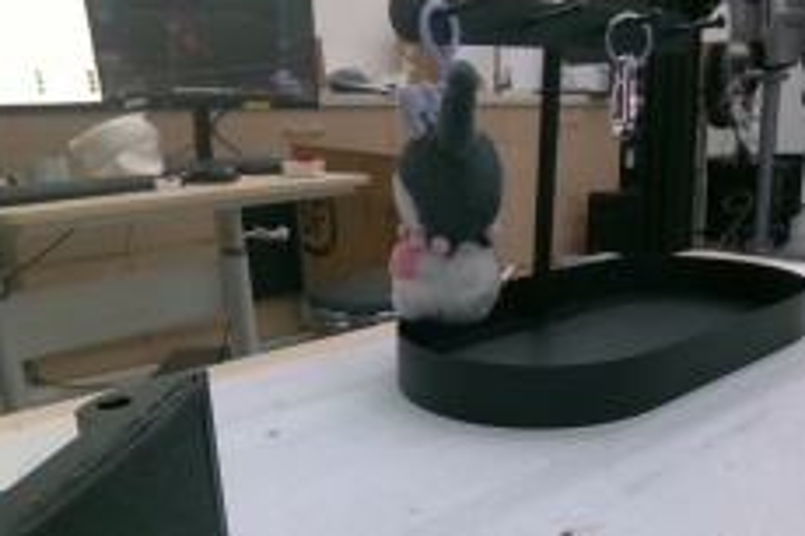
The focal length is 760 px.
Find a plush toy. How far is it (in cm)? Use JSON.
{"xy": [449, 180], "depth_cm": 36.6}
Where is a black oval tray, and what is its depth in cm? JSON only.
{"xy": [614, 334], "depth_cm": 47.4}
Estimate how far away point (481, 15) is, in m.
0.39
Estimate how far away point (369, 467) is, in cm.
30.3
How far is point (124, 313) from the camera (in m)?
1.88
